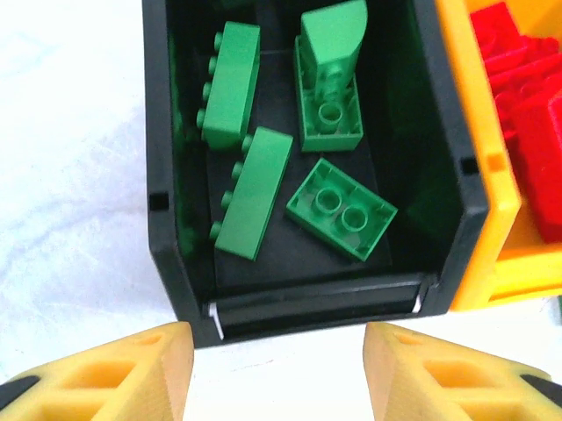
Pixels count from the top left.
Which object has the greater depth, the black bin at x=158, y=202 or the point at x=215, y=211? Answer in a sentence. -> The point at x=215, y=211 is farther.
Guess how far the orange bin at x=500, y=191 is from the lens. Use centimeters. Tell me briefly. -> Maybe 12.2 cm.
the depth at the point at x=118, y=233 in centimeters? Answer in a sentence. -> It's roughly 19.3 cm from the lens.
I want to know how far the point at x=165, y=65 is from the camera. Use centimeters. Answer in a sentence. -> Its depth is about 12.9 cm.
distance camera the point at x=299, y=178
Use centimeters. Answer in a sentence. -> I'd say 20.1 cm.
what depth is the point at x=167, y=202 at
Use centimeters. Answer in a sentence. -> It's roughly 11.8 cm from the lens.
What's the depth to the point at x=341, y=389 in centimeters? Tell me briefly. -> 18.0 cm or so.
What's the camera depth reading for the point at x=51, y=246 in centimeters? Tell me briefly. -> About 18.9 cm from the camera.
